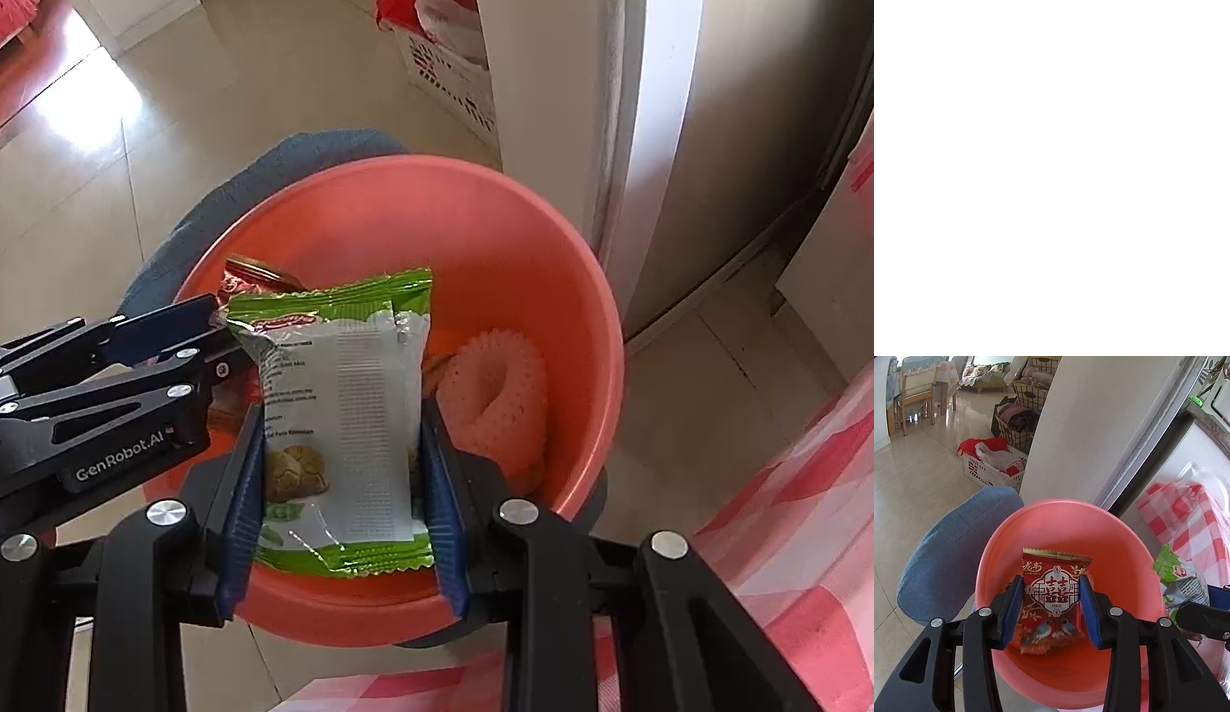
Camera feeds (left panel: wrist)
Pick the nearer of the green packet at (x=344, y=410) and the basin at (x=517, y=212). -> the green packet
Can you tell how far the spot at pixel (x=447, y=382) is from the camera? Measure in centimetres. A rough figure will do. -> 32 centimetres
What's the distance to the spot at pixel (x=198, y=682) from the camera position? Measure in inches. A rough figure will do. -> 23 inches
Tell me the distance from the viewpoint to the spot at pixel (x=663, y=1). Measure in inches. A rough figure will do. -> 7 inches
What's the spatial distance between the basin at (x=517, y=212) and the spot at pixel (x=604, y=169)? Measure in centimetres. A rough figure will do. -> 10 centimetres
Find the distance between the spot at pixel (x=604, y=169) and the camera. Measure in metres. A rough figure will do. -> 0.28 metres
